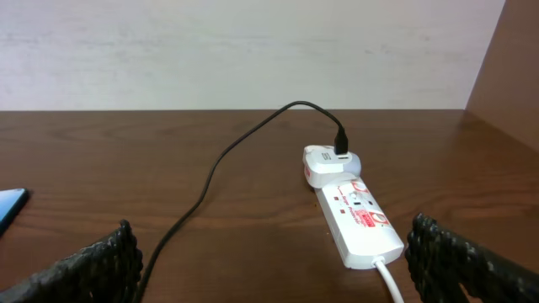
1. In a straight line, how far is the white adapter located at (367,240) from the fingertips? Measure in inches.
Approx. 8.8 inches.
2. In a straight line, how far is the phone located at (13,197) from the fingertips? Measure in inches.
Approx. 15.8 inches.
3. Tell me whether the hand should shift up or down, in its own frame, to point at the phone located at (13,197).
Down.
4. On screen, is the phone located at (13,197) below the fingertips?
No.
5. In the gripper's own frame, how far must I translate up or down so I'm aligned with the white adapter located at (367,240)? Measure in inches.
Down: 5.2 inches.
